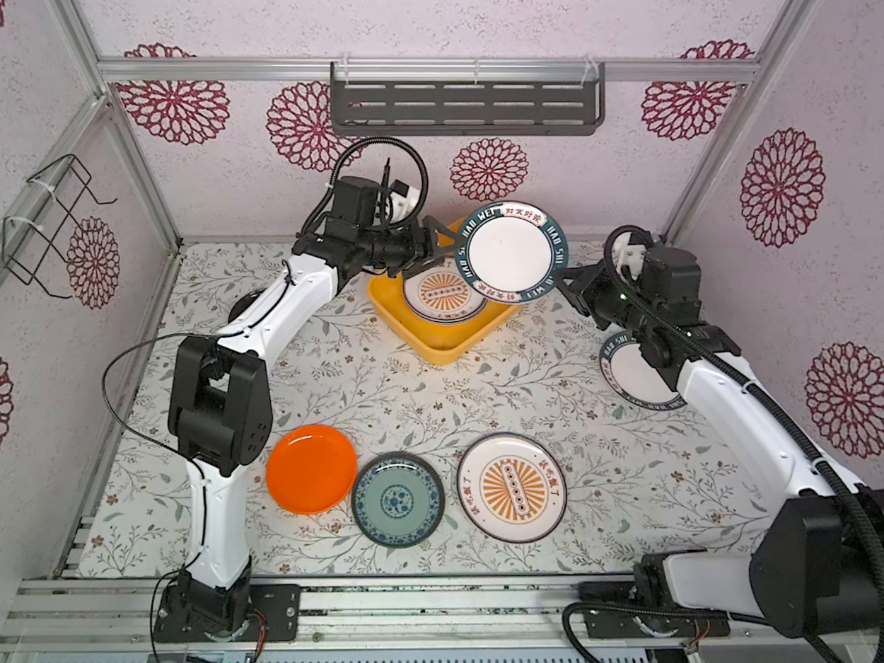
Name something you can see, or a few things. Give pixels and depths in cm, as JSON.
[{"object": "orange plate", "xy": [310, 469], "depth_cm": 87.5}, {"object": "sunburst plate", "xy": [509, 487], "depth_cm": 87.0}, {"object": "teal patterned plate", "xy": [398, 498], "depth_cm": 85.9}]
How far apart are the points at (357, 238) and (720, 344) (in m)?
0.46
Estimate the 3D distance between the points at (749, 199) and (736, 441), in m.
0.71
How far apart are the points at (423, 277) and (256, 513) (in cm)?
56.3
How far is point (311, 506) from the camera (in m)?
0.84
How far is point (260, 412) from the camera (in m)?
0.55
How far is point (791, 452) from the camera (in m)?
0.47
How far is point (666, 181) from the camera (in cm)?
118.2
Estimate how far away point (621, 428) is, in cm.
94.4
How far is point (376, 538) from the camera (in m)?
0.81
